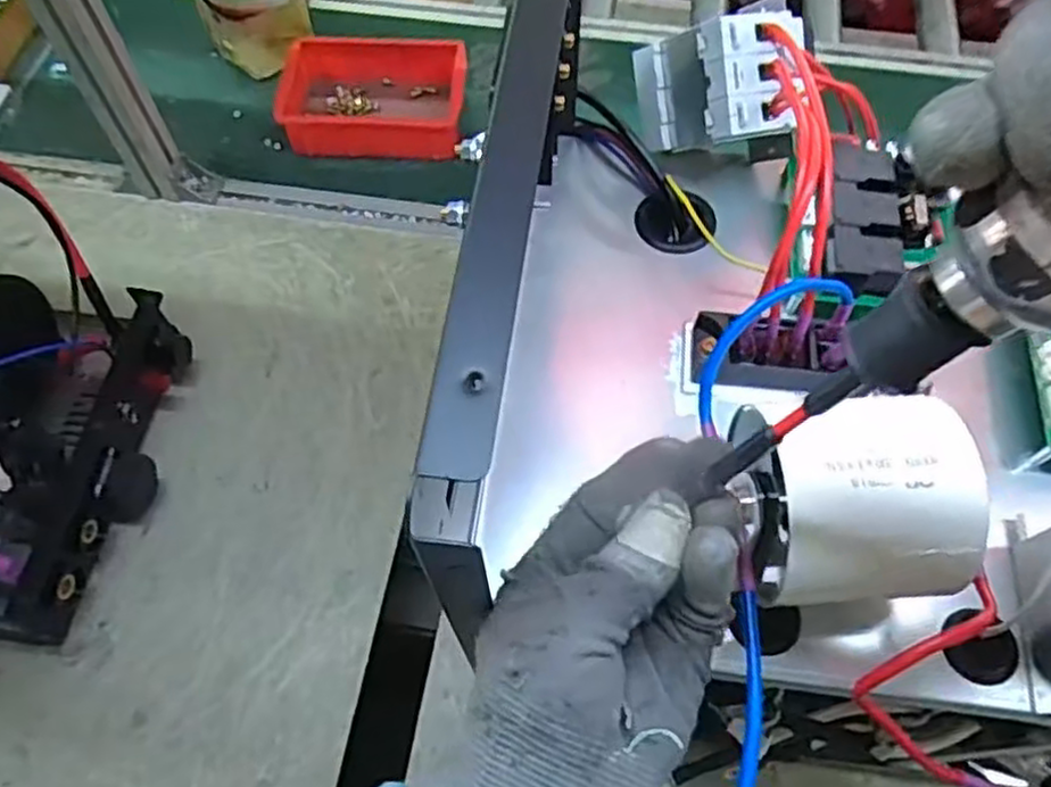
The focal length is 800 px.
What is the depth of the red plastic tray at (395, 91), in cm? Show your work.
Edges: (274, 97), (463, 102)
Actual size ~ 21.6 cm
Size in the image = sqrt((463 - 274)**2 + (102 - 97)**2) = 189 px
Depth = focal length * actual size / size in the image = 800 * 21.6 / 189 = 91.4 cm
